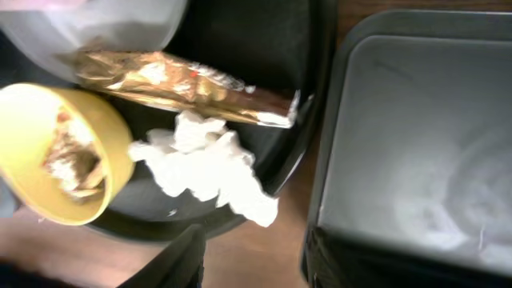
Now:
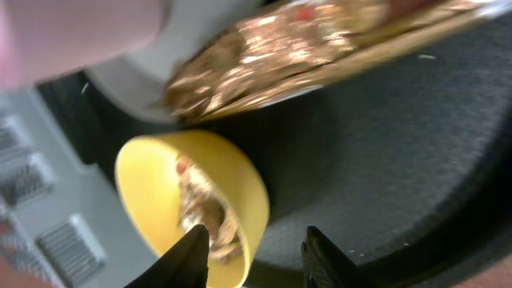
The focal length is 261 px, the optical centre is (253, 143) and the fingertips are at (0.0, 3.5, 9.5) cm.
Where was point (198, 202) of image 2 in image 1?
[71, 150]
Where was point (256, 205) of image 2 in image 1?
[123, 165]
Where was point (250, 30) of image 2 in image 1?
[163, 62]
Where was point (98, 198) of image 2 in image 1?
out of view
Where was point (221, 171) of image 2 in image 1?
[103, 135]
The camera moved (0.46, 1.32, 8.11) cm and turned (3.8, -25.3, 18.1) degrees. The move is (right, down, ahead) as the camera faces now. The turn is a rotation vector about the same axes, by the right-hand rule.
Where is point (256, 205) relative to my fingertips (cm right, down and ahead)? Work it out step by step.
Match in image 1: (123, 165)
Lens distortion: small
With the camera's turn undone = (123, 165) rotated by (-3.8, 25.3, -18.1) degrees = (260, 198)
Disparity in y = 198 - 205 = -7 px, too small to triangulate
Depth ≈ 15.9 cm
Right of the camera = (x - centre x) × depth / focal length = (256 - 253) × 15.9 / 261 = 0.2 cm
Down from the camera = (y - centre y) × depth / focal length = (205 - 143) × 15.9 / 261 = 3.8 cm
From the fingertips = (right, down, depth) - fingertips = (0.2, 3.8, 15.9) - (0.0, 3.5, 9.5) = (0.2, 0.3, 6.4) cm
Would the fingertips close on that exact spot? no
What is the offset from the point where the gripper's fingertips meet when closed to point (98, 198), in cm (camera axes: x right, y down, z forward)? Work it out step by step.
Match in image 1: out of view, so can't triangulate
Depth ≈ 27.8 cm
Right of the camera ≈ -16.8 cm
Down from the camera ≈ 6.0 cm
From the fingertips = (right, down, depth) - fingertips = (-16.8, 6.0, 27.8) - (0.0, 3.5, 9.5) = (-16.8, 2.5, 18.3) cm
Would the fingertips close on that exact spot? no
